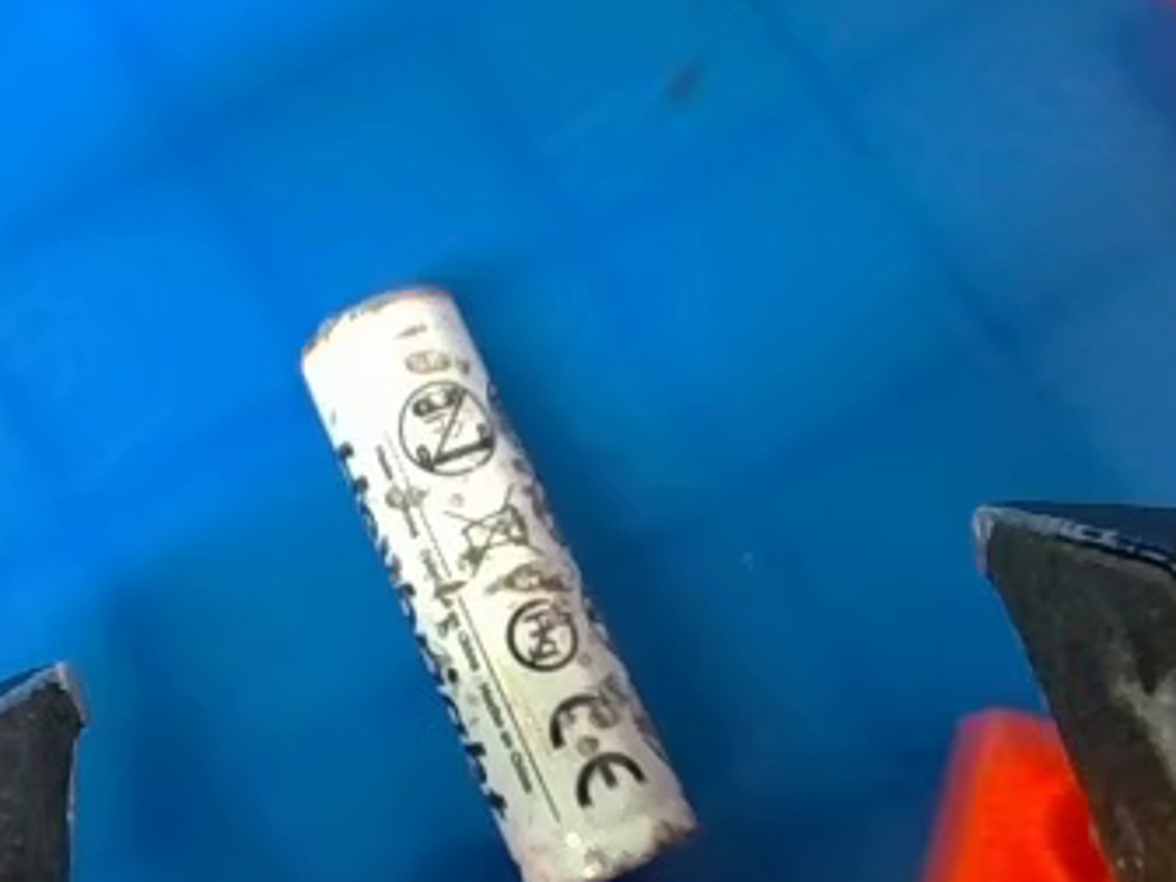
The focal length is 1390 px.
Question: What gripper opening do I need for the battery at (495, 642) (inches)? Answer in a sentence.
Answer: The physical width of the battery at (495, 642) comes out to 0.6 in.

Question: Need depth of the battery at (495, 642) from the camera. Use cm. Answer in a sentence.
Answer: The battery at (495, 642) has a depth from the camera of 11.4 cm.

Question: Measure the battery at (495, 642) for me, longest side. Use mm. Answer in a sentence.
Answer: Measured along its longest side, the battery at (495, 642) is about 53 mm.

